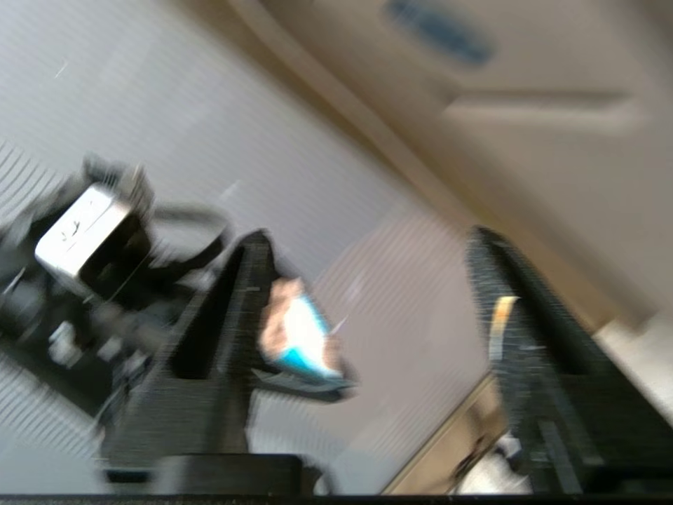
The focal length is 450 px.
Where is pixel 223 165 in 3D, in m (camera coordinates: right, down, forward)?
(-0.167, -0.131, 0.684)

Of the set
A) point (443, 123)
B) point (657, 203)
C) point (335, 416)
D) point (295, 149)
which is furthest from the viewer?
point (335, 416)

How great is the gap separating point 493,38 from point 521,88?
6.1cm

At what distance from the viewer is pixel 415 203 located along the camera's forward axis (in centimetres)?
74.5

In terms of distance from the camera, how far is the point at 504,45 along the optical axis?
31.3 cm

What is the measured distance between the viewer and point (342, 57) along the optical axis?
0.583 meters

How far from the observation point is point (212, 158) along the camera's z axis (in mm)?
678

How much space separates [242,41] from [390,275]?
16.82 inches

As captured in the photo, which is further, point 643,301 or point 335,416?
point 335,416

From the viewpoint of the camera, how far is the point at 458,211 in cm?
73.7

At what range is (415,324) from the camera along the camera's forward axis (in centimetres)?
82.6

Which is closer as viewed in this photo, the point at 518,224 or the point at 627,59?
the point at 627,59

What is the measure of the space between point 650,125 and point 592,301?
57.7 centimetres

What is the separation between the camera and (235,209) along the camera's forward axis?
0.708 metres

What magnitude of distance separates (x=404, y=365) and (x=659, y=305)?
0.412m

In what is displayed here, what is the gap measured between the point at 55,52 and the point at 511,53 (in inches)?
23.22

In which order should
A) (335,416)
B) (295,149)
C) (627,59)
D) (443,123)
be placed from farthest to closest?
1. (335,416)
2. (295,149)
3. (443,123)
4. (627,59)

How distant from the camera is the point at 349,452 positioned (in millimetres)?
900

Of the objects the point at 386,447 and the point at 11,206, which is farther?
the point at 386,447

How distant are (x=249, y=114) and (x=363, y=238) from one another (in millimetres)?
261

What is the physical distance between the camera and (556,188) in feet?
1.652

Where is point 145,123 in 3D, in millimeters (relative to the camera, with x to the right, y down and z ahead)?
(-271, -184, 649)

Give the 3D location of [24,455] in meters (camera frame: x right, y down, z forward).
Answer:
(-0.536, 0.350, 0.781)
